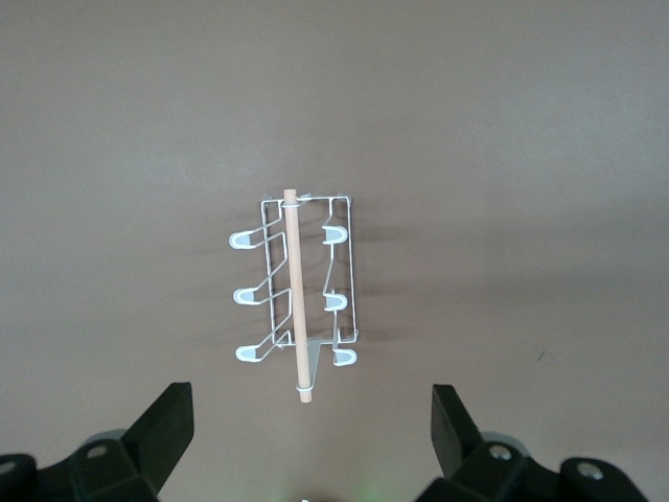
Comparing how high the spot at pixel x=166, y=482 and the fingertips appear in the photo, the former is lower.
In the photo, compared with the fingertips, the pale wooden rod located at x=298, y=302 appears higher.
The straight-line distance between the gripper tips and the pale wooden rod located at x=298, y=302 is 12 inches.
